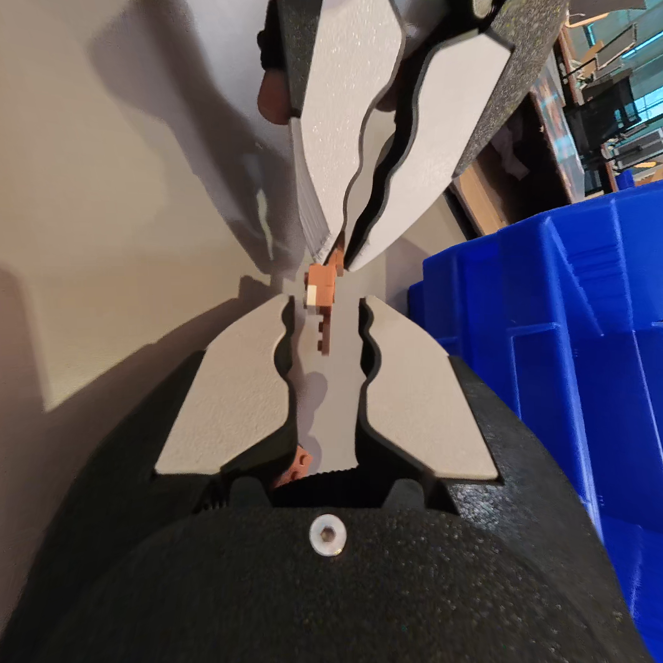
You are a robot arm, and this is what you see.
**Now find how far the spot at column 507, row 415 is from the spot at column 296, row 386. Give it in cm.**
Around 11 centimetres, point to point.

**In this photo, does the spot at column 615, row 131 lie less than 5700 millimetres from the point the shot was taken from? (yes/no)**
Yes

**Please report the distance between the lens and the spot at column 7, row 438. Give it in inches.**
About 4 inches from the camera.

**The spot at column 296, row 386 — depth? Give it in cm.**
Estimated at 17 centimetres.

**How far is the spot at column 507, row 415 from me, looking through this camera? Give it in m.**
Looks like 0.08 metres.

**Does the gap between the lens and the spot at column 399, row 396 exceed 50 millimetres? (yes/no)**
Yes

